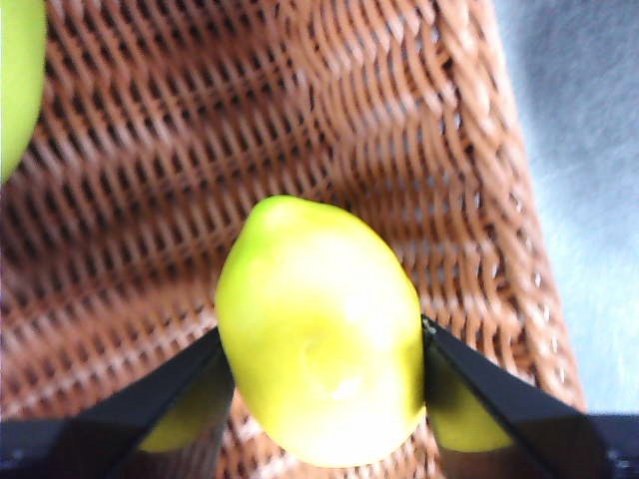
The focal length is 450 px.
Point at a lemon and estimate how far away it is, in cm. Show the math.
Position in the image: (319, 333)
Opposite edges: (221, 338), (421, 323)
Span in the image = sqrt((421 - 221)^2 + (338 - 323)^2) = 201 px
Physical span ≈ 4.9 cm
Distance = focal length * physical span / span in the image = 450 * 4.9 / 201 = 11.0 cm
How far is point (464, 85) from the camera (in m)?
0.114
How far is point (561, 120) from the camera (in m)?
0.195
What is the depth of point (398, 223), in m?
0.148
